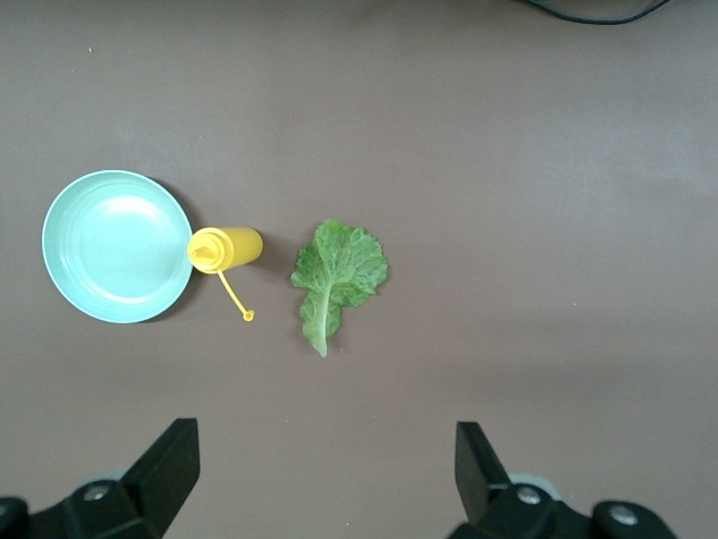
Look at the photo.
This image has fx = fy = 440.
In three-dimensional space, how far apart are the green lettuce leaf located at column 338, row 276 and the mint-green plate located at column 116, row 245? No need to be exact. Don't use digits. Thirty centimetres
Does the yellow squeeze bottle located at column 225, row 247 or the mint-green plate located at column 116, row 245 sit farther from the camera? The mint-green plate
what's the real distance the spot at column 226, row 483 to the yellow squeeze bottle located at column 225, row 247
No need to be exact. Don't use digits. Thirty-eight centimetres
depth of the spot at column 473, row 205
No need to be exact. Don't use digits. Fifty-eight centimetres
